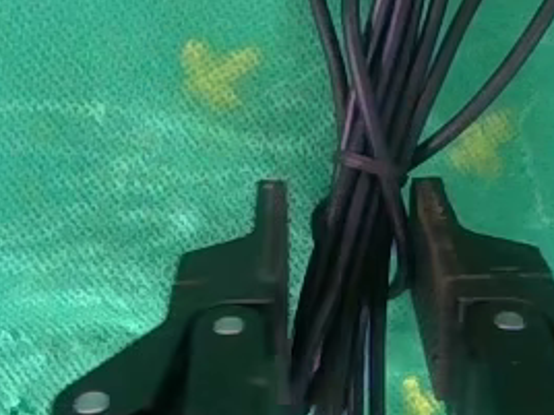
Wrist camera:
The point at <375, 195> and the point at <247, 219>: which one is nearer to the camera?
point at <375, 195>
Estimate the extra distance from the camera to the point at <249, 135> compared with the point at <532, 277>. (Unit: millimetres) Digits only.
54
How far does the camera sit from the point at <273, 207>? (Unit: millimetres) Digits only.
142
